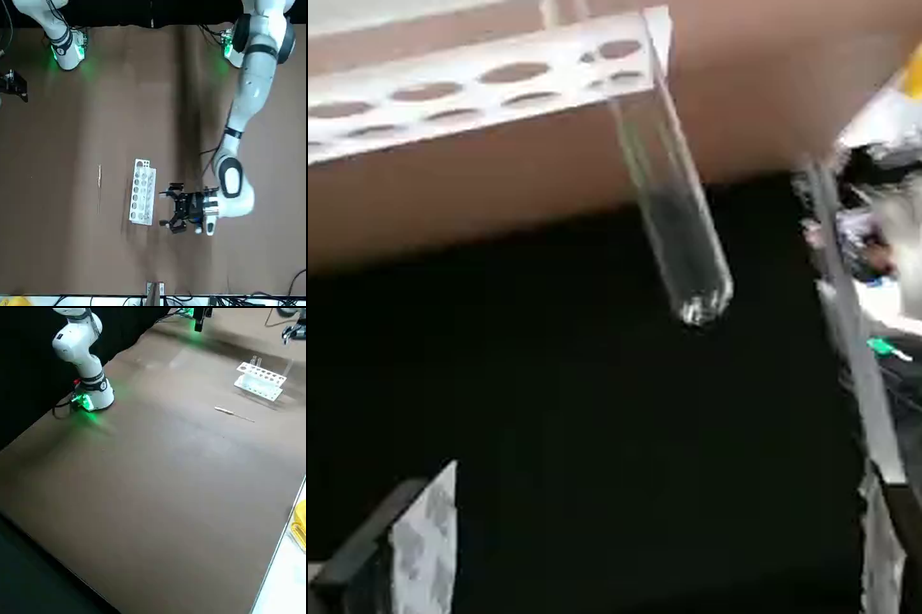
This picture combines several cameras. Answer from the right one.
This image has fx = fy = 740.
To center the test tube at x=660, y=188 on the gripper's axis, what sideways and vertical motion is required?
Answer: About 0.006 m to the left and 0.061 m up.
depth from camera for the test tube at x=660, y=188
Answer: The test tube at x=660, y=188 sits about 0.228 m away.
